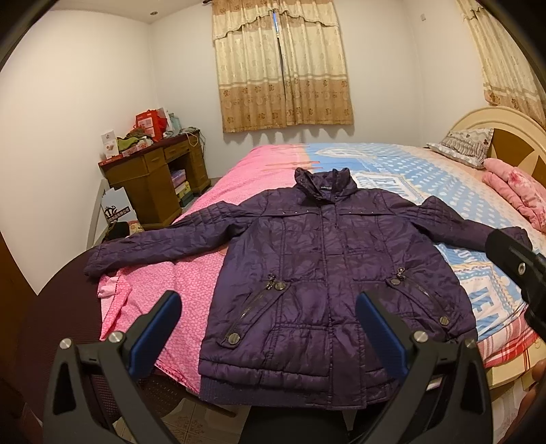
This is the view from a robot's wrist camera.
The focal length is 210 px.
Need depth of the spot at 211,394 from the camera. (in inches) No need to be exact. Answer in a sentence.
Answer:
The distance between the lens and the spot at 211,394 is 8 inches.
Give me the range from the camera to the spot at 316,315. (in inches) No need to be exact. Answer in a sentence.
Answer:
The depth of the spot at 316,315 is 11 inches.
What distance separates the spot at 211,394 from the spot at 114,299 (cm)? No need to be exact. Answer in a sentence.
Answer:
The segment joining the spot at 211,394 and the spot at 114,299 has a length of 26 centimetres.
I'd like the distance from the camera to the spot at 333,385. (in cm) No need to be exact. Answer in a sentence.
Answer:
The spot at 333,385 appears at a camera distance of 21 centimetres.
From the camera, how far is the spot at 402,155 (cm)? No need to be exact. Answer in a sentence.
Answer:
Along the camera's viewing axis, the spot at 402,155 is 105 centimetres out.
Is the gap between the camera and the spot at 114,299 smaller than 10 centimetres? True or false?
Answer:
false
